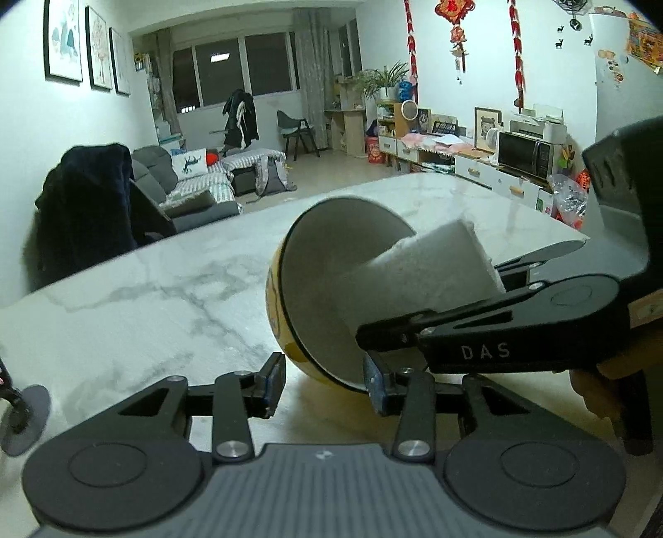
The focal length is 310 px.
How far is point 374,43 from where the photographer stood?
297.3cm

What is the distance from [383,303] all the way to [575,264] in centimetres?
11.0

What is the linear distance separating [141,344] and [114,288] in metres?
0.154

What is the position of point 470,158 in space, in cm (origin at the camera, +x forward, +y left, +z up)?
(214.3, -118.7, 104.9)

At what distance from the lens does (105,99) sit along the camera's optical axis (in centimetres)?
161.3

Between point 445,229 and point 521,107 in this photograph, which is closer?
point 445,229

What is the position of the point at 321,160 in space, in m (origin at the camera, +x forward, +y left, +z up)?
(4.034, 0.036, 1.760)

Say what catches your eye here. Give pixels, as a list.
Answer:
- yellow bowl (323, 290)

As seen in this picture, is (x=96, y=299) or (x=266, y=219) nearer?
(x=96, y=299)

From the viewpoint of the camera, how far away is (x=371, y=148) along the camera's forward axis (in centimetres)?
359.6

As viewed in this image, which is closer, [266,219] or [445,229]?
[445,229]

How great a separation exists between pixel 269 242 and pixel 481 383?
345 mm

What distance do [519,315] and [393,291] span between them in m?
0.079

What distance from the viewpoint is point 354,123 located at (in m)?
3.912

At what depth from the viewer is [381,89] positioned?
2914mm

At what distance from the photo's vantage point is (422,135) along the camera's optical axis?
272.5 centimetres

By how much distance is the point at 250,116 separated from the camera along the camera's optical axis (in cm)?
340.0

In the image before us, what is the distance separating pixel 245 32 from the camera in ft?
10.987
